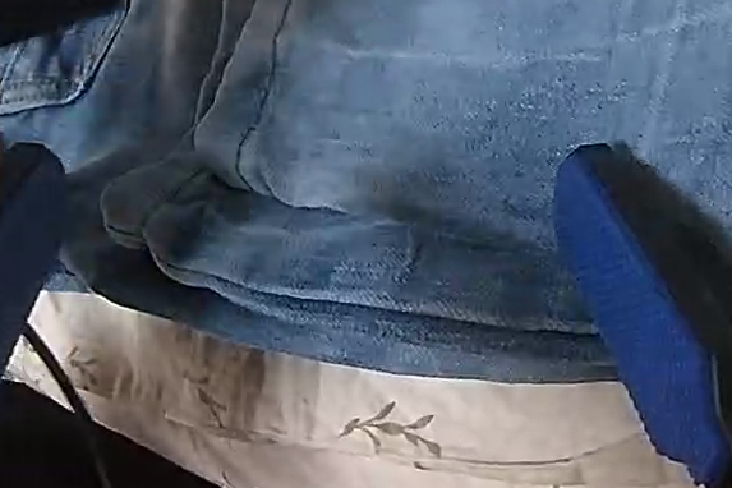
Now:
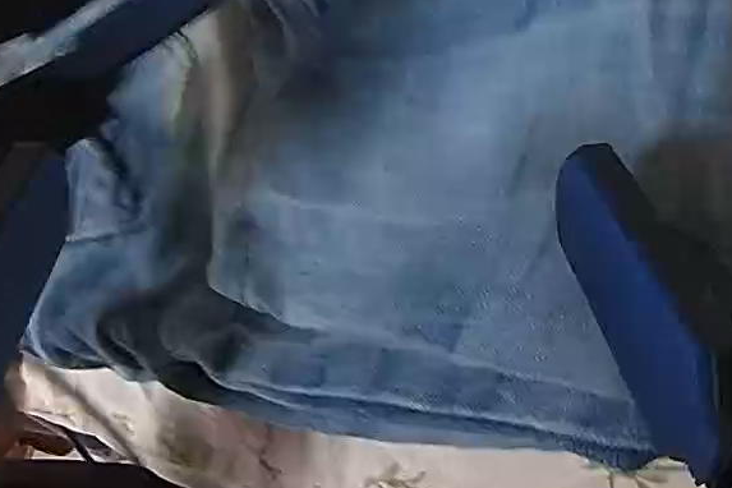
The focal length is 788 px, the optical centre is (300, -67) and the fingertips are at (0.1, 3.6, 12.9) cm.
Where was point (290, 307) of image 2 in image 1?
[302, 174]
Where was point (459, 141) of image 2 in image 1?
out of view
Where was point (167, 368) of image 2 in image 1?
[99, 264]
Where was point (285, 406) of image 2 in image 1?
[264, 315]
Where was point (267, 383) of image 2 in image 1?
[245, 283]
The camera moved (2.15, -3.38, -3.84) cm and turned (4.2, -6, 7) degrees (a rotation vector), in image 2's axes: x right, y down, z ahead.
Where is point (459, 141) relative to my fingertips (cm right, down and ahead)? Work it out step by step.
Same point in image 1: out of view, so can't triangulate
Depth by eye: about 17.7 cm
Right of the camera: about 3.7 cm
Down from the camera: about 4.9 cm
From the fingertips = (right, down, depth) - fingertips = (3.7, 4.9, 17.7) - (0.1, 3.6, 12.9) = (3.6, 1.3, 4.8) cm
Between the fingers? no
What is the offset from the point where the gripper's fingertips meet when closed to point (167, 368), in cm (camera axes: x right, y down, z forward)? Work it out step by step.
Same point in image 1: (99, 264)
Lens distortion: too large to triangulate
Depth by eye: about 22.7 cm
Right of the camera: about -4.4 cm
Down from the camera: about 14.2 cm
From the fingertips = (right, down, depth) - fingertips = (-4.4, 14.2, 22.7) - (0.1, 3.6, 12.9) = (-4.5, 10.6, 9.8) cm
Between the fingers? no
